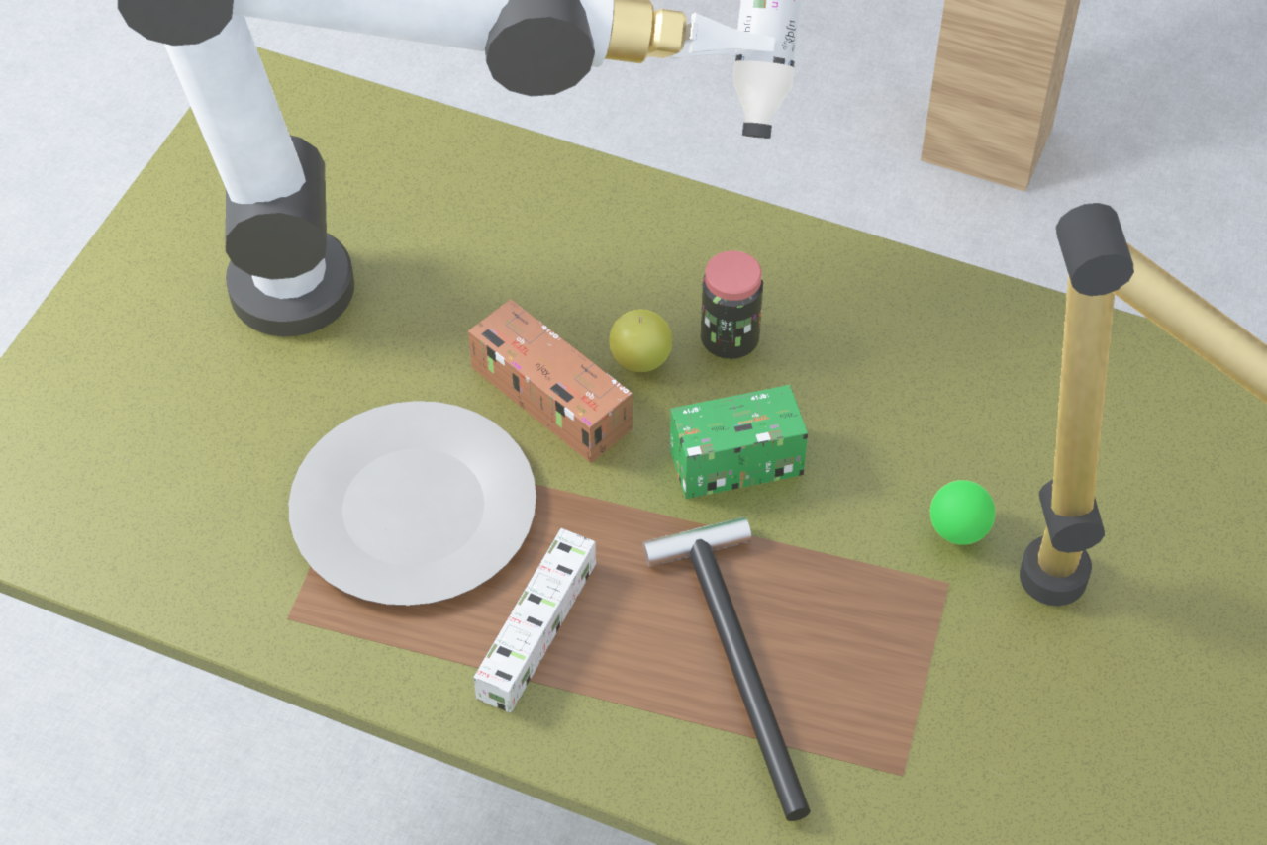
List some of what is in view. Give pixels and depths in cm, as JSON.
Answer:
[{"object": "plate", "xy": [412, 503], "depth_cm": 227.3}]

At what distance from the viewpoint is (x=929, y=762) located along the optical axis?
6.878 feet

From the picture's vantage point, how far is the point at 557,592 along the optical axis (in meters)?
2.160

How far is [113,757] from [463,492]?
1.032 meters

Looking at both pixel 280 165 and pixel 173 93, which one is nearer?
pixel 280 165

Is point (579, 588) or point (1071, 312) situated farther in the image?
point (579, 588)

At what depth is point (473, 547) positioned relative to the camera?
2.236 m

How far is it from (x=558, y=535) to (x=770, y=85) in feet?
1.667

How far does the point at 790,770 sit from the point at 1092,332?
0.520m

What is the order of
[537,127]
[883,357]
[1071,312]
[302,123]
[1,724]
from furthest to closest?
[537,127], [1,724], [302,123], [883,357], [1071,312]

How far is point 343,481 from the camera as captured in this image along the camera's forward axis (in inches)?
90.06

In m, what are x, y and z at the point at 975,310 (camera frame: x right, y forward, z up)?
(0.386, 2.435, 0.127)

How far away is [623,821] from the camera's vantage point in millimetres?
2066

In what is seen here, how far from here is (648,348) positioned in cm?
233.6

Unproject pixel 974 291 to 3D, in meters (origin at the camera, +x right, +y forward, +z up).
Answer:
(0.388, 2.451, 0.149)

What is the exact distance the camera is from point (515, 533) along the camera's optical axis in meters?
2.238

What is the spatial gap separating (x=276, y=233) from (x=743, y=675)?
68.4 cm

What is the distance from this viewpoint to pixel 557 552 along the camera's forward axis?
7.180 ft
